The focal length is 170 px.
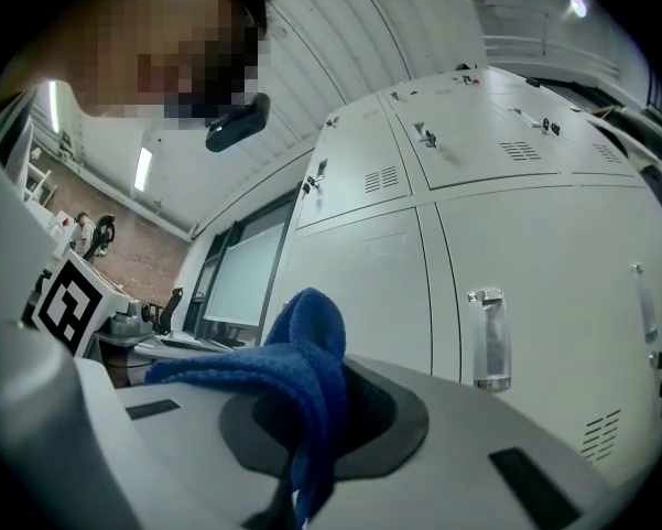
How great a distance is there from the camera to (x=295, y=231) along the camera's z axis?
0.383 m

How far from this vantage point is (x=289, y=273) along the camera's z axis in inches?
13.05

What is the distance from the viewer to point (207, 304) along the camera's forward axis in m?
2.392

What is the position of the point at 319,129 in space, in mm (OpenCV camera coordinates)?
(-136, -1726, 1788)

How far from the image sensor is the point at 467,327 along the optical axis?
146mm

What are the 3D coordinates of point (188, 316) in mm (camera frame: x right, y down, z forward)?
(-2767, 991, 2562)

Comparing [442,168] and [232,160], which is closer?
[442,168]

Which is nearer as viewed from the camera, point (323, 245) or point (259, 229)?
point (323, 245)

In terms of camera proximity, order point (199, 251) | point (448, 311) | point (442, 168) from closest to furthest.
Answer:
point (448, 311), point (442, 168), point (199, 251)

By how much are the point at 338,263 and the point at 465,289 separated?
186 mm

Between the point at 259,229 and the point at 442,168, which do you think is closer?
the point at 442,168

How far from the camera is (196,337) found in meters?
2.144

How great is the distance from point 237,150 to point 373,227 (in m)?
2.788

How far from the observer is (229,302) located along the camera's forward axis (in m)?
2.022

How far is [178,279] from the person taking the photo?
115.33 inches

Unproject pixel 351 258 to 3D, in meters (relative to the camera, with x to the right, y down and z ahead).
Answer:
(0.034, -0.011, 0.267)

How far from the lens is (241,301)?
1.874 meters

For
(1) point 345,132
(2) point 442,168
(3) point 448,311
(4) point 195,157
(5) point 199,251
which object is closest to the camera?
(3) point 448,311

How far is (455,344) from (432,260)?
106mm

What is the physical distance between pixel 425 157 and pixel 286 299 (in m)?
0.395

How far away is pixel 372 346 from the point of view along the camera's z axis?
0.192 m

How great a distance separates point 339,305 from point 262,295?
5.450ft

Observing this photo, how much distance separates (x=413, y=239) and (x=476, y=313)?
12.6 centimetres
